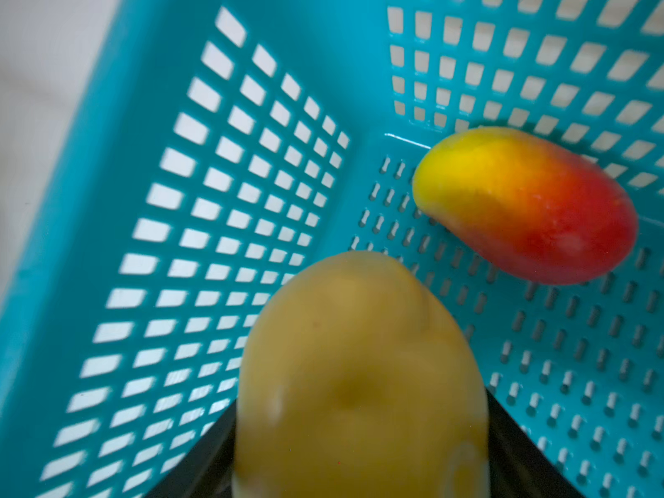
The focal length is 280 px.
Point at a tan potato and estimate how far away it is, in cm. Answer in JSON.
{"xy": [361, 366], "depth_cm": 6.5}
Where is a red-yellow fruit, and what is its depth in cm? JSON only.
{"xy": [525, 204], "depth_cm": 9.6}
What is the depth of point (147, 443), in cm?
11.0
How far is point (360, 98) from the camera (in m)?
0.134
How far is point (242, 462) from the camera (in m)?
0.065
